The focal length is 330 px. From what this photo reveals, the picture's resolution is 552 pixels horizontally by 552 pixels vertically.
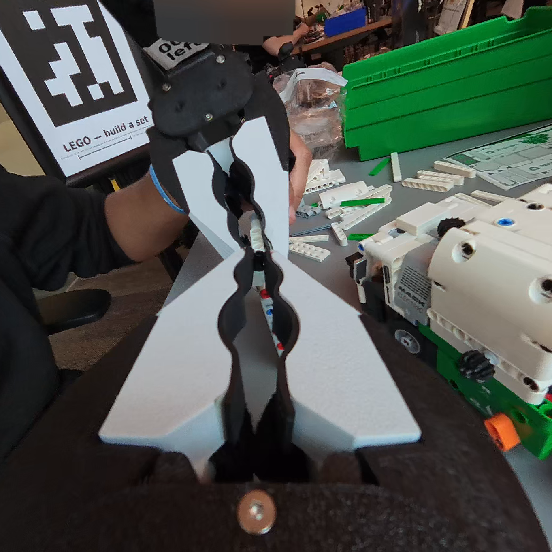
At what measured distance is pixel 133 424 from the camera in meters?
0.064

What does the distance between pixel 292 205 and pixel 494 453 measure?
0.614ft

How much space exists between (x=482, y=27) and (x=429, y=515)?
711 mm

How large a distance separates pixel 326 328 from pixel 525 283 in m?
0.080

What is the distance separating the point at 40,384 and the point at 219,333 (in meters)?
0.366

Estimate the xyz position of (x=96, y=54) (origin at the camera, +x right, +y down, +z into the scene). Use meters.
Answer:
(-0.280, -0.340, 0.505)

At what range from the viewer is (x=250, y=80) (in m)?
0.210

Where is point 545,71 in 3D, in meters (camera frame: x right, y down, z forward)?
(0.311, -0.236, 0.404)

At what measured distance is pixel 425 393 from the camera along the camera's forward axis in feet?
0.239

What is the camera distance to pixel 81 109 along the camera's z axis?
1.642 ft

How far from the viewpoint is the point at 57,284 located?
16.59 inches

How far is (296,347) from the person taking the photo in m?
0.084

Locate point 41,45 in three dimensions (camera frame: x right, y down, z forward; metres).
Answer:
(-0.328, -0.316, 0.449)

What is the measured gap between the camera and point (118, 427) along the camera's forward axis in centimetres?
6.3

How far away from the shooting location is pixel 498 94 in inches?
16.69

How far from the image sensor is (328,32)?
2.424 metres
